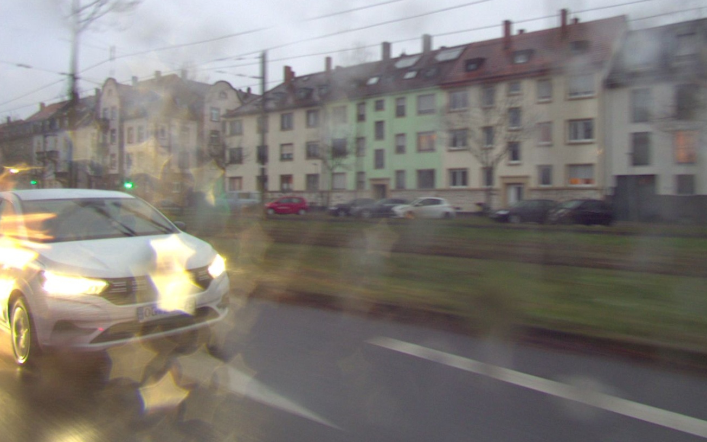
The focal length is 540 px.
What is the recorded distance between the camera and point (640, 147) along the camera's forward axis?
34.4 m

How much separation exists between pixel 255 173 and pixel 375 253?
165ft

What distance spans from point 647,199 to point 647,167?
6.61ft

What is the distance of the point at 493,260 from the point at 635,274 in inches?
102

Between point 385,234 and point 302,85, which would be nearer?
point 385,234

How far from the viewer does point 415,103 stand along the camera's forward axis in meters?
45.6

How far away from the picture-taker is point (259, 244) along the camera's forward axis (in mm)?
13893

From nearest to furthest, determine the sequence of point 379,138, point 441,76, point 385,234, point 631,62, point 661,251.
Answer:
point 661,251, point 385,234, point 631,62, point 441,76, point 379,138

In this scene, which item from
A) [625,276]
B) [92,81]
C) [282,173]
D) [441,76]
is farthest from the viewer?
[282,173]

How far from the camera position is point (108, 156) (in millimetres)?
80375

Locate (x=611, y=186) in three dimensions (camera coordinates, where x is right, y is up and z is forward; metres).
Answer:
(17.53, 2.27, 35.24)

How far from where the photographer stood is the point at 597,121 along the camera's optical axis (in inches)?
1407

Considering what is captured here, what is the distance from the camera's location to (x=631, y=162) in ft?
113

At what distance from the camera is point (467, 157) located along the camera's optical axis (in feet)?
139

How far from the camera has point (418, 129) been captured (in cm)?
4552

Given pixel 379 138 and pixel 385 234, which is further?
pixel 379 138

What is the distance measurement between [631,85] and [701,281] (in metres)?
31.6

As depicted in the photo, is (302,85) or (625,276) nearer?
(625,276)

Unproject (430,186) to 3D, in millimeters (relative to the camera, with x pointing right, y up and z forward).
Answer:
(6555, 2830, 45206)

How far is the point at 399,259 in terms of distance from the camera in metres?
10.0

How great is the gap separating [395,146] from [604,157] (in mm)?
17978

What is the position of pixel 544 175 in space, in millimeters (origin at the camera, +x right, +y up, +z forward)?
(14039, 3212, 38631)

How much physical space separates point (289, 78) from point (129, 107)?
28532 mm
